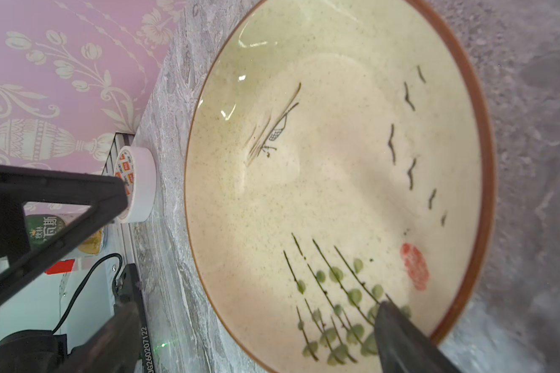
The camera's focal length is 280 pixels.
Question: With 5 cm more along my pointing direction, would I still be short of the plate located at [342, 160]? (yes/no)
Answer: yes

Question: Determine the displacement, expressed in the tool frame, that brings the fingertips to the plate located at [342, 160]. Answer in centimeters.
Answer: 4.3 cm to the right, 2.4 cm up and 6.4 cm forward

